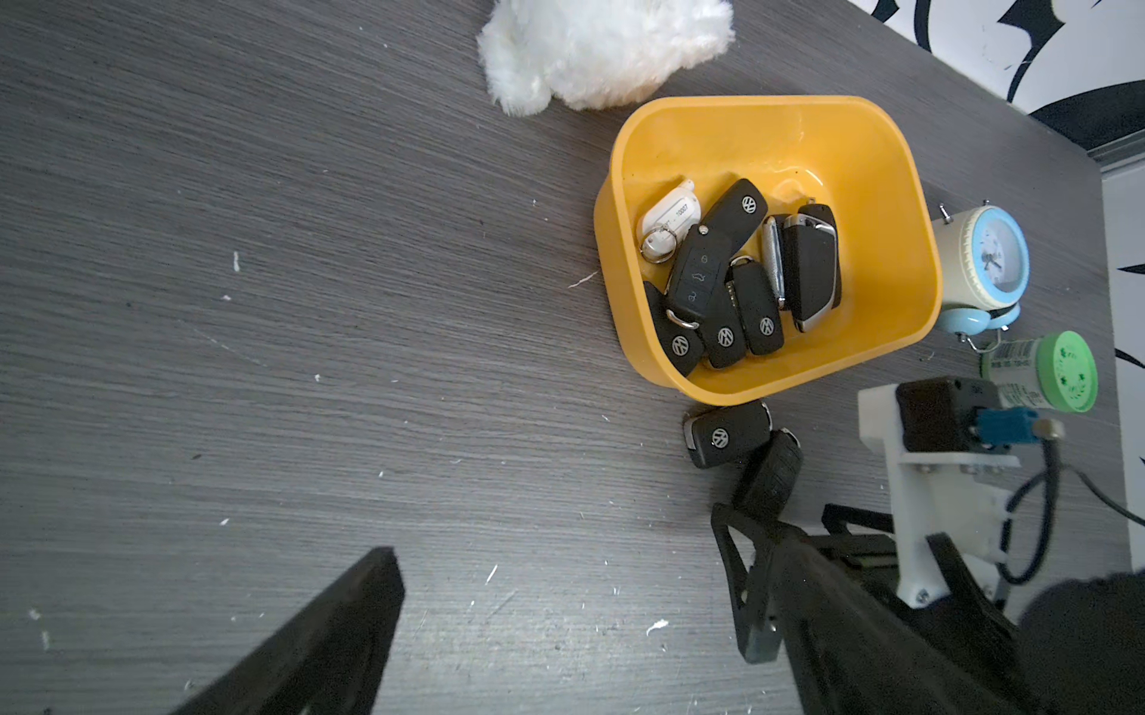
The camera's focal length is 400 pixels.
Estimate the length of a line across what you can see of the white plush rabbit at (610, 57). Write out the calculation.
Real size ≈ 14.7 cm
Opposite edges: (480, 57), (713, 57)
Apparent size = 713 - 480 = 233 px
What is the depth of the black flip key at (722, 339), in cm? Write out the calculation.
Real size ≈ 4.8 cm
Opposite edges: (711, 297), (730, 366)
Apparent size = sqrt((730 - 711)^2 + (366 - 297)^2) = 72 px
Depth = focal length * real size / apparent size = 400 * 4.8 / 72 = 26.7 cm
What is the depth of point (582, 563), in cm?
24.5
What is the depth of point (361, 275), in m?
0.226
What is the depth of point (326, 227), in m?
0.224
